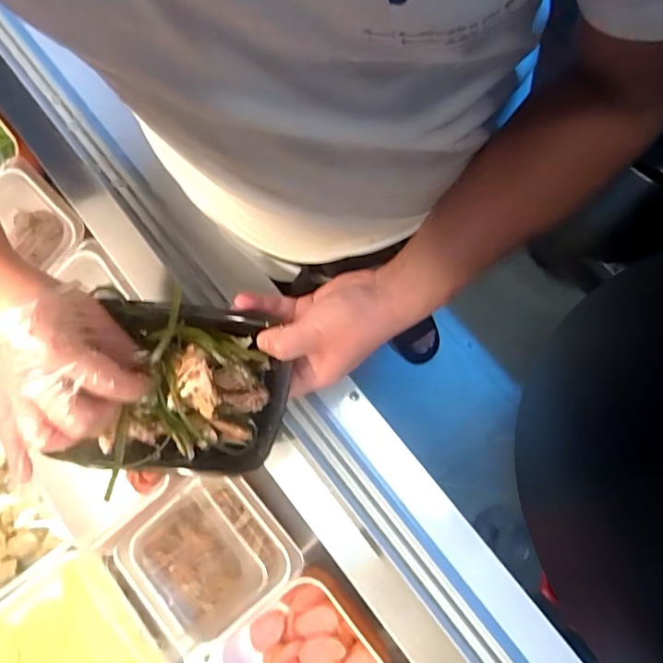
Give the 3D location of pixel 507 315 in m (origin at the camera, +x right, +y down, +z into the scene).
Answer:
(0.543, -0.050, 1.629)

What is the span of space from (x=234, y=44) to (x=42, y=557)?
640 mm

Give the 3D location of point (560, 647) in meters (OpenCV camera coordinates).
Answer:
(0.209, 0.289, 0.482)

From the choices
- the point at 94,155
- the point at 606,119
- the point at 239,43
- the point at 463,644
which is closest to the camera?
the point at 239,43

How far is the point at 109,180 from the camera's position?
1.934 feet

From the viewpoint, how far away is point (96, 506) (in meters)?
0.63

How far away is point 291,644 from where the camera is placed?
615mm

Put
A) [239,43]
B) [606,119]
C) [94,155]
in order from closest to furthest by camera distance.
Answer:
[239,43], [606,119], [94,155]

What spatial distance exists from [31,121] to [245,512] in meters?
0.52

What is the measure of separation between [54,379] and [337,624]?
41.8 cm

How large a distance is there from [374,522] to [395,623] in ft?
0.33

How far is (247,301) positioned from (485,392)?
1119 millimetres

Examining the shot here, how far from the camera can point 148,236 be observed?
1.874 ft

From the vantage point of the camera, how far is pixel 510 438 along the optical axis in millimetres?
1368

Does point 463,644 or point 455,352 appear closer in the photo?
point 463,644

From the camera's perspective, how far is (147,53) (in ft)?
0.86

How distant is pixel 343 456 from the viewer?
507mm

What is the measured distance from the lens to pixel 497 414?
1401 millimetres

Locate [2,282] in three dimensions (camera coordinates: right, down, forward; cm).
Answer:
(-23.4, -3.5, 37.4)

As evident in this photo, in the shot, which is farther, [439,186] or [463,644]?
[463,644]

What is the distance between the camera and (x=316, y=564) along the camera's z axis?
24.04 inches

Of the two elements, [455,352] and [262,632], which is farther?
[455,352]

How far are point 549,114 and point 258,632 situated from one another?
60.8 centimetres
